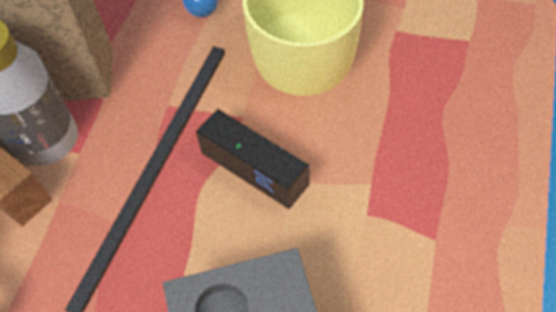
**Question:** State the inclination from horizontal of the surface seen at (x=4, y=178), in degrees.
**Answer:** 0

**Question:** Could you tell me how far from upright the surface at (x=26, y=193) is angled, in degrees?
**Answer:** 0

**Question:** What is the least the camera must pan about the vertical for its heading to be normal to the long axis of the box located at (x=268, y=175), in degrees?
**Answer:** 37

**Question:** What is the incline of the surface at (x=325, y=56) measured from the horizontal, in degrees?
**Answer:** 89

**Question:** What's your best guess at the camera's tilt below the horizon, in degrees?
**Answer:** 57

